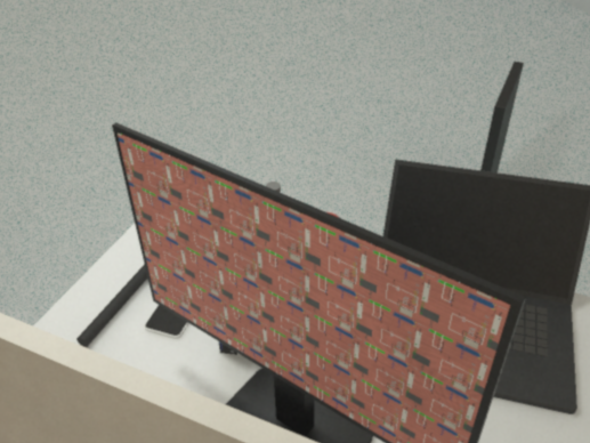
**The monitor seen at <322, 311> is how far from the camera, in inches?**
28.6 inches

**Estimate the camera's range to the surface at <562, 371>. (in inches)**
40.8 inches

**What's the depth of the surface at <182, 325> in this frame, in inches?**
44.1 inches

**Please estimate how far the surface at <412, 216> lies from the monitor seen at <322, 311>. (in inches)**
20.4 inches

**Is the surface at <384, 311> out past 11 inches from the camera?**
yes

